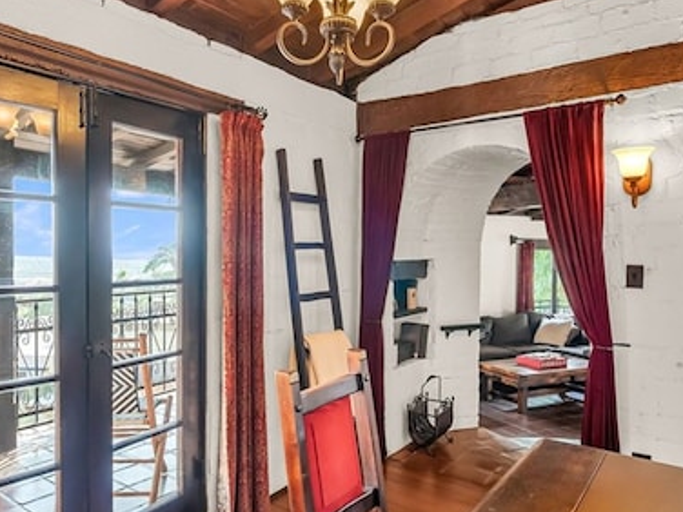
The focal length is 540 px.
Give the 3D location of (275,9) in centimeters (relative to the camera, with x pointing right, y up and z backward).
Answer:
(-34, 124, -269)

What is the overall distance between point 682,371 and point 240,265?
2.17 meters

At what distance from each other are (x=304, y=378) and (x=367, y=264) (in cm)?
95

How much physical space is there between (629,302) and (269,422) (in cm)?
196

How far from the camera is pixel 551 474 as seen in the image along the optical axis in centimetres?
168

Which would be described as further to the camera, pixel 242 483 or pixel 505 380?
pixel 505 380

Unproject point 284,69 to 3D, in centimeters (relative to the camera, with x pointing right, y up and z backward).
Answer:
(-34, 108, -310)

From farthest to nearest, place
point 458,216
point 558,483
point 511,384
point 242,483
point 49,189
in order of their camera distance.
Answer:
point 511,384 → point 458,216 → point 242,483 → point 49,189 → point 558,483

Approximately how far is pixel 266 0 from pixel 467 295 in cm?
274

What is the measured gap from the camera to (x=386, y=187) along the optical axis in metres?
3.60

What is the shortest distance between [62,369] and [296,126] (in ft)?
6.15

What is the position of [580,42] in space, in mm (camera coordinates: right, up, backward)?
(1228, 1117, -2966)

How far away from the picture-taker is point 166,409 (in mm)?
2554

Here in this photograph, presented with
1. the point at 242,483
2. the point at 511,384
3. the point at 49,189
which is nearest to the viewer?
the point at 49,189

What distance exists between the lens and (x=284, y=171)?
9.66 feet

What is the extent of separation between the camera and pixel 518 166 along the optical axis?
404cm

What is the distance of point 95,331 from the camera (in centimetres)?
212

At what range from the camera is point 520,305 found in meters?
7.94

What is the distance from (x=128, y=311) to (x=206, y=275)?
1.45 ft

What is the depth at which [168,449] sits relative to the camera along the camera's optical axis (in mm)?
2576

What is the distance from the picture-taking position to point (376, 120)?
3.62 metres

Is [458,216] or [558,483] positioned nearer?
[558,483]

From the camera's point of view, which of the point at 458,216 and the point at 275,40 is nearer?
the point at 275,40
